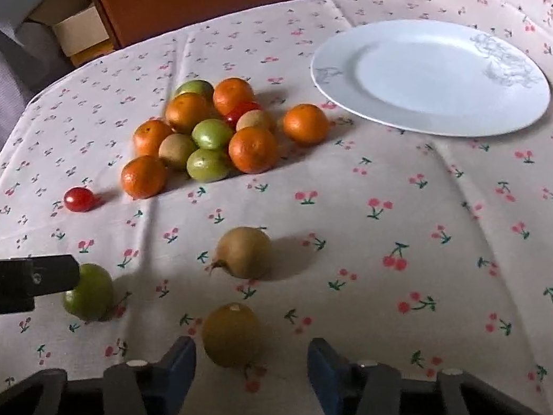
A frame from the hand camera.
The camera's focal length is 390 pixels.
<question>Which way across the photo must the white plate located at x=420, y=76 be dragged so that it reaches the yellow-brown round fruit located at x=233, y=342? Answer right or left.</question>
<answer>left</answer>
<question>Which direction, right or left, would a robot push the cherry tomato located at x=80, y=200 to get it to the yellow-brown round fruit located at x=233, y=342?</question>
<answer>right</answer>
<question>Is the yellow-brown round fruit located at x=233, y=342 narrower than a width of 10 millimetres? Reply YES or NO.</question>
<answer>NO</answer>
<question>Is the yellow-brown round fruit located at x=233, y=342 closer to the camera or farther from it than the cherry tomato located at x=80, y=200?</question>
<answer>closer</answer>
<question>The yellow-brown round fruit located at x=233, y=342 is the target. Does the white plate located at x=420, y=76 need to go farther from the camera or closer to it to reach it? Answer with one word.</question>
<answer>closer</answer>
